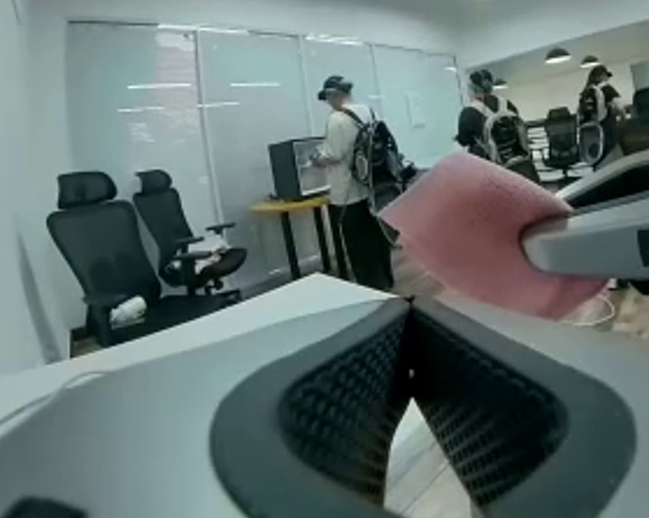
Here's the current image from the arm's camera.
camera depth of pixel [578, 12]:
130.0 in
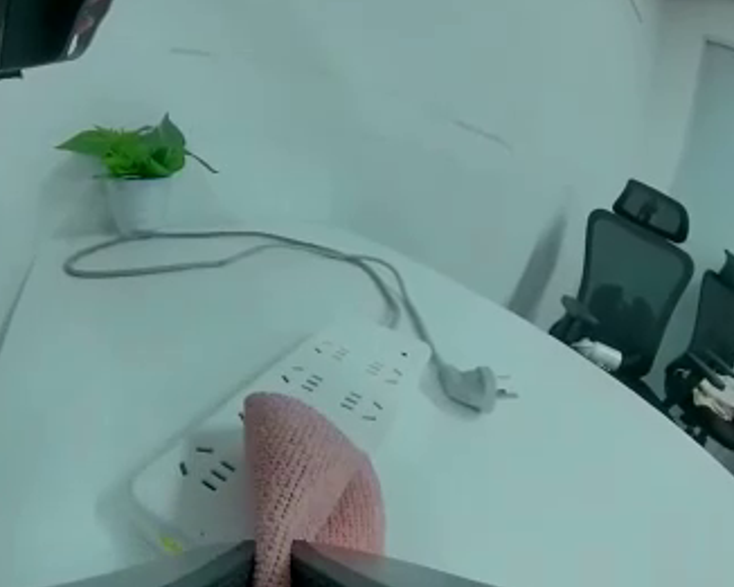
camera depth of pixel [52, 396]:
6.0 in
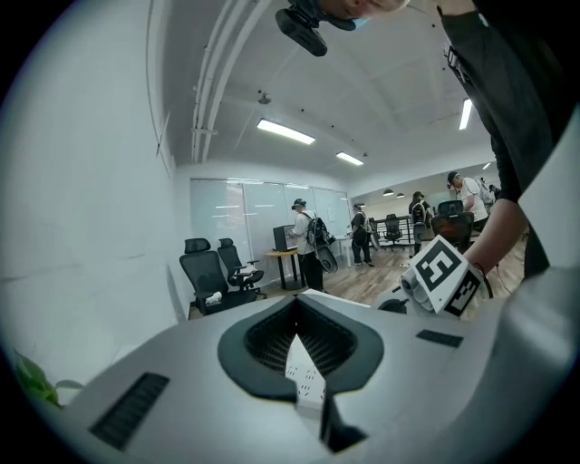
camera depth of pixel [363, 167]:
192.5 in
